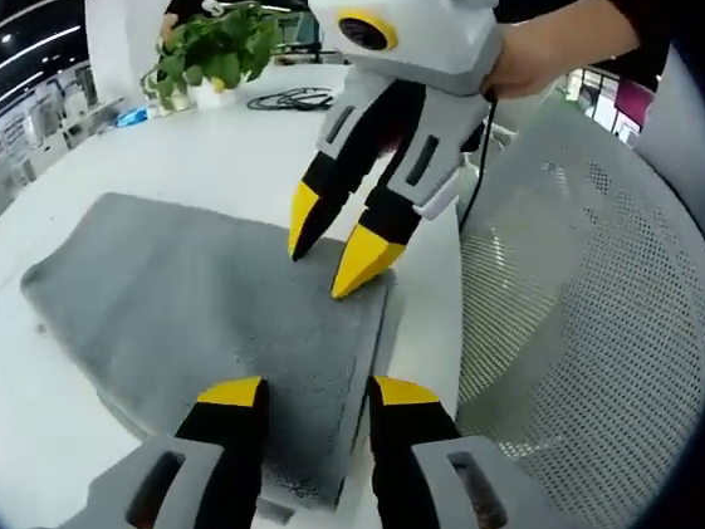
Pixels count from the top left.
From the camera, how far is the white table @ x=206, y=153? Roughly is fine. around 34 cm
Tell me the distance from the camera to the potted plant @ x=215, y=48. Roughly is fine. around 40 cm
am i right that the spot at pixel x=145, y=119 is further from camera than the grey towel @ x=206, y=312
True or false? true
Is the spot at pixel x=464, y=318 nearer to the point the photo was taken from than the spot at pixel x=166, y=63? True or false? true
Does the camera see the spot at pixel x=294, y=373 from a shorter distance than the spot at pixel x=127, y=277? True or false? true
